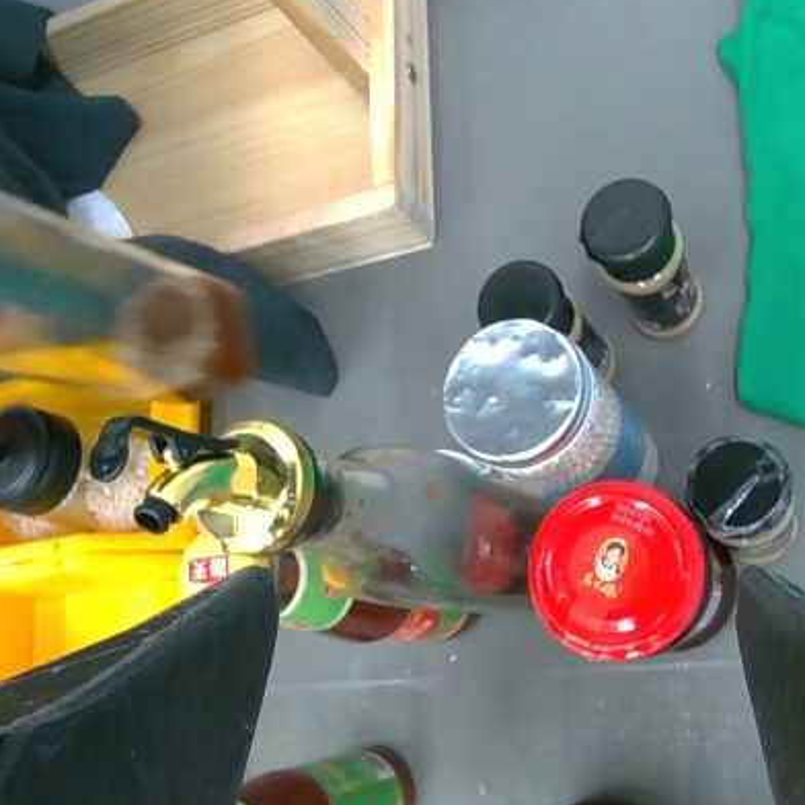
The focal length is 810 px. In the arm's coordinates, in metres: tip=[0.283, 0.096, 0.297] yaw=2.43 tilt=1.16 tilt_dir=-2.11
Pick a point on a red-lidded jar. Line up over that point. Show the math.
Red-lidded jar: pixel (633, 584)
Where the gripper would land: (661, 628)
Error right in the image: about -0.009 m
Error up in the image: about 0.016 m
Image right, in the arm's axes = (cos(yaw), sin(yaw)) = (cos(2.43), sin(2.43)) = (-0.757, 0.653)
Image up, in the arm's axes = (-sin(yaw), cos(yaw)) = (-0.653, -0.757)
Move = error right * image right + error up * image up = -0.009 * (-0.757, 0.653) + 0.016 * (-0.653, -0.757) = (-0.004, -0.018) m
Goal = tip + move = (0.283, 0.096) + (-0.004, -0.018) = (0.279, 0.078) m
Length of the move = sqrt((-0.004)^2 + (-0.018)^2) = 0.018 m
Already lined up (within 0.02 m)? 0.018 < 0.02, so yes
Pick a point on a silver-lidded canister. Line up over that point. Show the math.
Silver-lidded canister: pixel (532, 409)
Where the gripper would land: (661, 628)
Error right in the image: about -0.042 m
Error up in the image: about 0.080 m
Image right, in the arm's axes = (cos(yaw), sin(yaw)) = (cos(2.43), sin(2.43)) = (-0.757, 0.653)
Image up, in the arm's axes = (-sin(yaw), cos(yaw)) = (-0.653, -0.757)
Move = error right * image right + error up * image up = -0.042 * (-0.757, 0.653) + 0.080 * (-0.653, -0.757) = (-0.020, -0.088) m
Goal = tip + move = (0.283, 0.096) + (-0.020, -0.088) = (0.263, 0.008) m
Length of the move = sqrt((-0.020)^2 + (-0.088)^2) = 0.090 m
Already lined up (within 0.02 m)? 0.090 >= 0.02, so no
